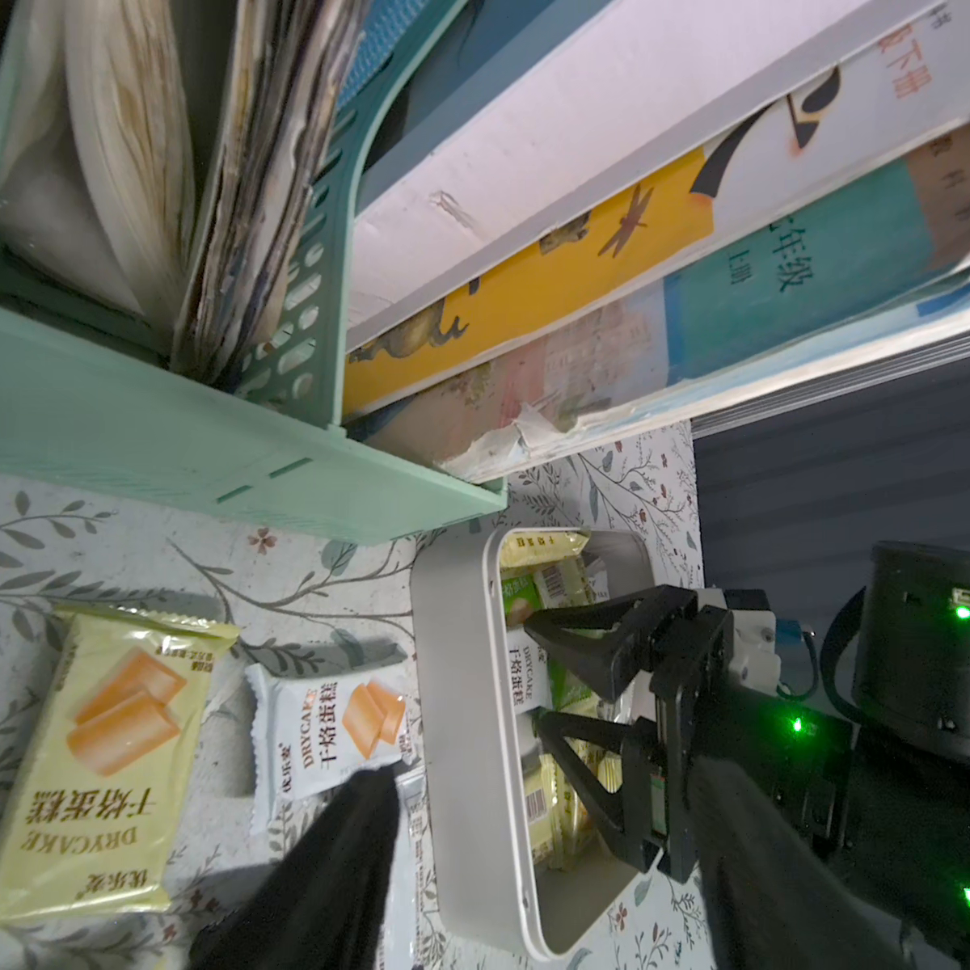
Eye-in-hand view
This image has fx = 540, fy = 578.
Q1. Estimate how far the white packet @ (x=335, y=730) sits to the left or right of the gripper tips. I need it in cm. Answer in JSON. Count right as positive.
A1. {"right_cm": -8.1}

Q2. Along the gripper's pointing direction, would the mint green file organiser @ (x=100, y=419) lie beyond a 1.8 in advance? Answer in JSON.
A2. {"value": true}

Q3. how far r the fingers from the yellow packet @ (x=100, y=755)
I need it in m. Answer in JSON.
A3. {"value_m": 0.146}

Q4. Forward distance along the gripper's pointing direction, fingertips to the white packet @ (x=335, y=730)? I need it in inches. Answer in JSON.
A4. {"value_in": 3.6}

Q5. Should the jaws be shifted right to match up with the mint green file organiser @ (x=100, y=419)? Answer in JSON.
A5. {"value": false}

